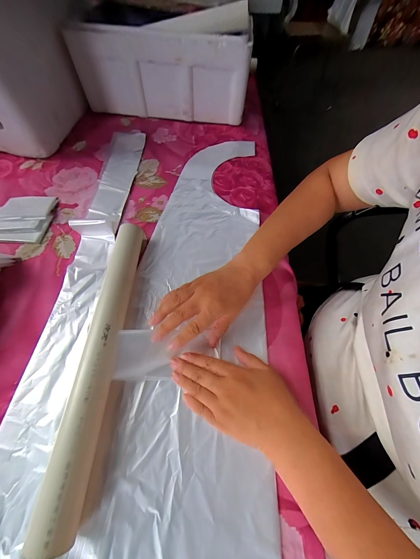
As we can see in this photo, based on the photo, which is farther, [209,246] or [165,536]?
[209,246]

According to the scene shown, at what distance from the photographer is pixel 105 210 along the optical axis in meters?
0.391

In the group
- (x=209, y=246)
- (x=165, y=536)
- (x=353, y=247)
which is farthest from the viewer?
(x=353, y=247)

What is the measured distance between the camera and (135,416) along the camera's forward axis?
0.247 meters

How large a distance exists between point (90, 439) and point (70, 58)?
0.697 metres

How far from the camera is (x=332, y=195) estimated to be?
1.005 ft

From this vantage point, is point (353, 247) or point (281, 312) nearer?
point (281, 312)

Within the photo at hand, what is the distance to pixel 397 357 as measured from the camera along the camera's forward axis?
180mm

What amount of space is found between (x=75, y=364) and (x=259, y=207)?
0.394 meters

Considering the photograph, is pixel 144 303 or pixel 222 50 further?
pixel 222 50

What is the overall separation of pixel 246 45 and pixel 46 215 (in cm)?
53.3

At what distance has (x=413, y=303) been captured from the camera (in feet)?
0.580

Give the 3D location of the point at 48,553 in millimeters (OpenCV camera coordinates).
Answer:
(-130, 220, 171)

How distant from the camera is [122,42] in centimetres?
41.5

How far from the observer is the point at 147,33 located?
0.425 metres

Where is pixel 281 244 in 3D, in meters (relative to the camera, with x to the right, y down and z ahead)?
(0.101, -0.049, 0.299)

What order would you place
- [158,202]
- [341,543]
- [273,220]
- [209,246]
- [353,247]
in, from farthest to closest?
[353,247] > [158,202] > [209,246] > [273,220] > [341,543]

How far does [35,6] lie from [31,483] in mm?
707

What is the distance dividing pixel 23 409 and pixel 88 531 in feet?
0.458

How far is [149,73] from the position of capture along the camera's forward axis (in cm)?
46.5

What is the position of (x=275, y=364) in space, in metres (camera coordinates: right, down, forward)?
(0.088, 0.114, 0.285)

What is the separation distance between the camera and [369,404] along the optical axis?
23.6 cm

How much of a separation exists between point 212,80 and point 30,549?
2.488 feet
